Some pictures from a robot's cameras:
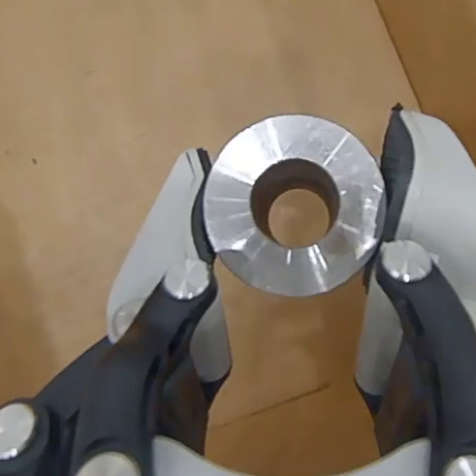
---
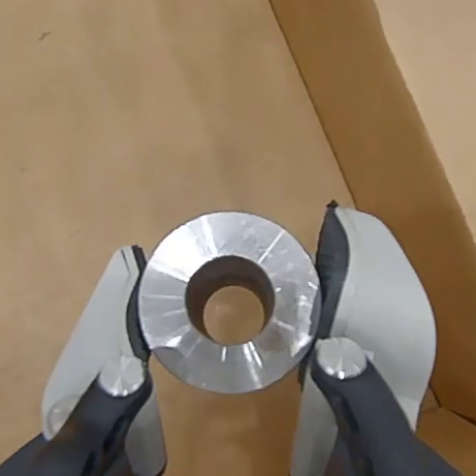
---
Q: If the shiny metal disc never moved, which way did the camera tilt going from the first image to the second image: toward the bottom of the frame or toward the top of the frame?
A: Toward the top of the frame
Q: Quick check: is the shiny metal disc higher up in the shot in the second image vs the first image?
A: No
